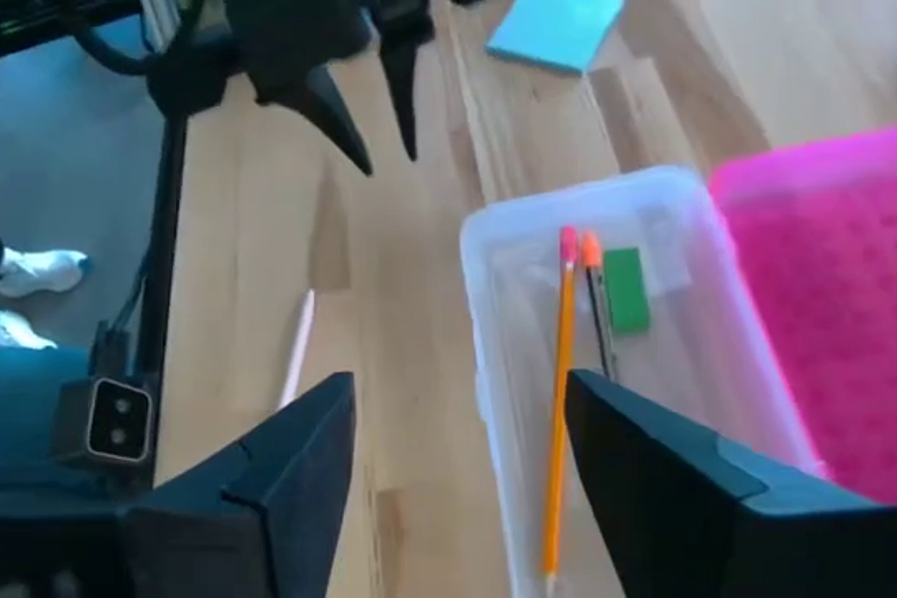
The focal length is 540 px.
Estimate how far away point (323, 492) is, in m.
0.081
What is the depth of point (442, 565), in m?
0.272
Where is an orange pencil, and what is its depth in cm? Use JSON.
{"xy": [567, 241], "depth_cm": 31.8}
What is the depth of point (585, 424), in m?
0.096
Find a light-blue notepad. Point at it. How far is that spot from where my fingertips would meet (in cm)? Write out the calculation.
Where the fingertips would meet: pixel (467, 392), depth ≈ 10.9 cm
Light-blue notepad: pixel (552, 32), depth ≈ 39.6 cm
Forward = object depth − fingertip depth = 39.6 − 10.9 = 28.7 cm
Right of the fingertips ≈ 9.1 cm
Down from the fingertips ≈ -21.7 cm
Straight-line distance = √(forward² + right² + down²) = √(28.7² + 9.1² + (-21.7)²) = 37.1 cm
